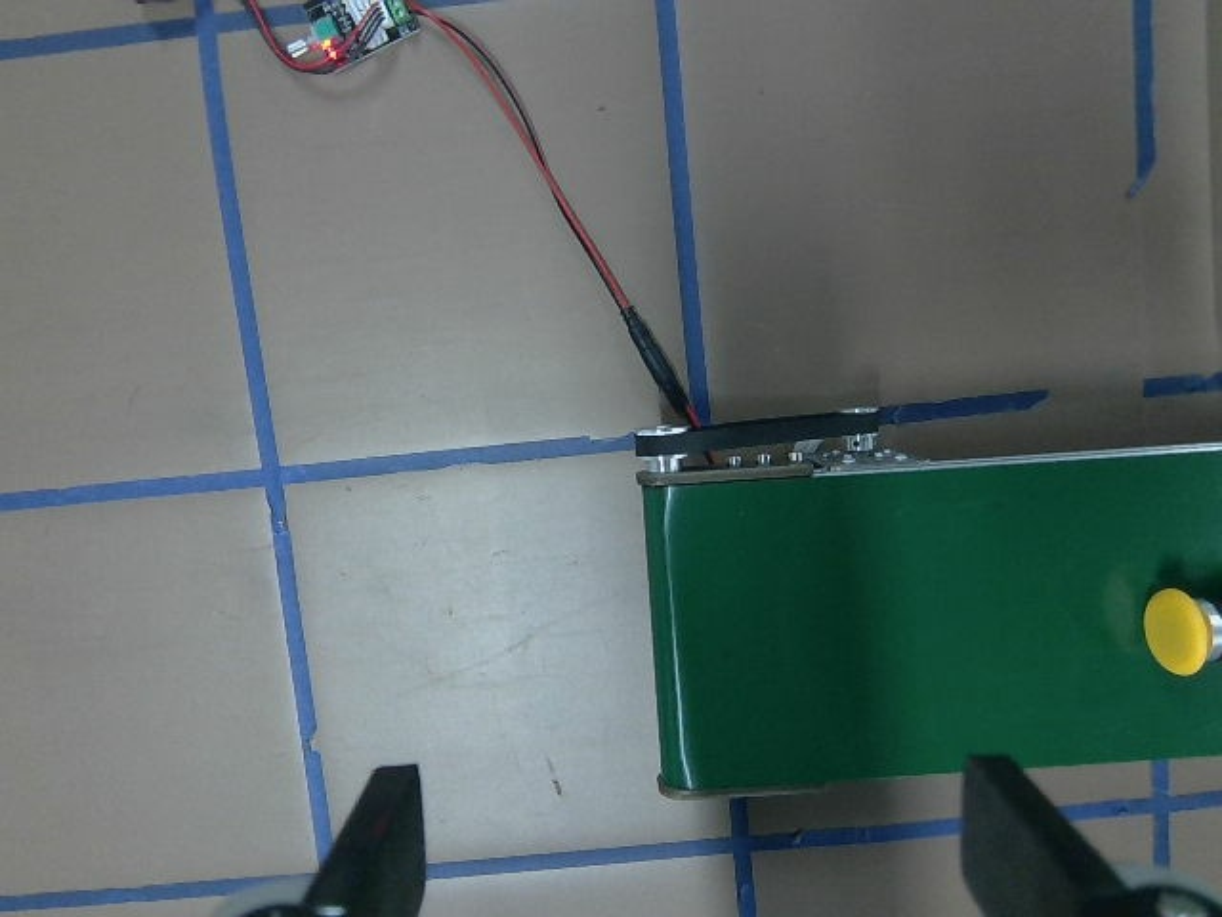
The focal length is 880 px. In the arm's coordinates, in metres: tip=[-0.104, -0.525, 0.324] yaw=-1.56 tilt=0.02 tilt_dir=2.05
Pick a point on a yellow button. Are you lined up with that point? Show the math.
Yellow button: at (1177, 625)
Spot straight below the gripper: (652, 520)
Error right in the picture ≈ 0.243 m
Error up in the picture ≈ -0.048 m
Picture right, in the arm's axes = (cos(yaw), sin(yaw)) = (cos(-1.56), sin(-1.56)) = (0.011, -1.000)
Picture up, in the arm's axes = (-sin(yaw), cos(yaw)) = (1.000, 0.011)
Move = error right × picture right + error up × picture up = 0.243 × (0.011, -1.000) + (-0.048) × (1.000, 0.011) = (-0.045, -0.244) m
Target = tip + move = (-0.104, -0.525) + (-0.045, -0.244) = (-0.149, -0.769) m
Length of the move = √((-0.045)² + (-0.244)²) = 0.248 m
Lined up (within 0.02 m)? 0.248 ≥ 0.02, so no
